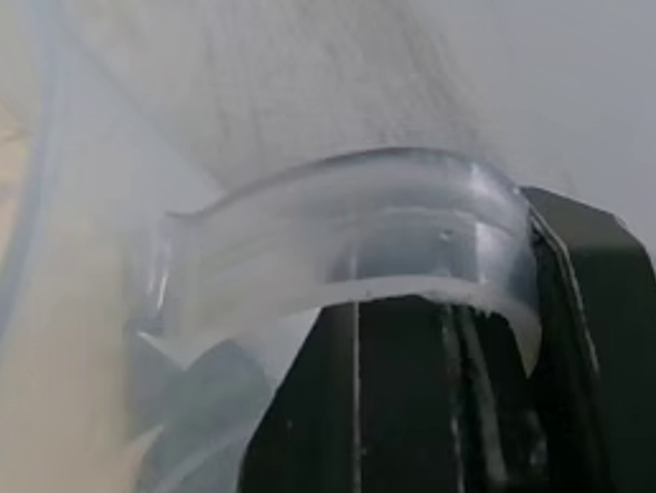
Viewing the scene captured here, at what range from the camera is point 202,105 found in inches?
26.53

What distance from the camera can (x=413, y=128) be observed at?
727mm

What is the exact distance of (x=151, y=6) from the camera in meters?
0.621

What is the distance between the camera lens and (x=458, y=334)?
0.224ft

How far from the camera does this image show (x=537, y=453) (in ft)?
0.210

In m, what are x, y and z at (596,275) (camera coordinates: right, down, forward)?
(0.019, 0.002, 0.070)

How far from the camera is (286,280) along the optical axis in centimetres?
7.6

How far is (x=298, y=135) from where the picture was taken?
27.88 inches

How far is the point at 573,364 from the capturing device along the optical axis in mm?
65

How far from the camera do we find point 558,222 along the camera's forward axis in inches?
3.03
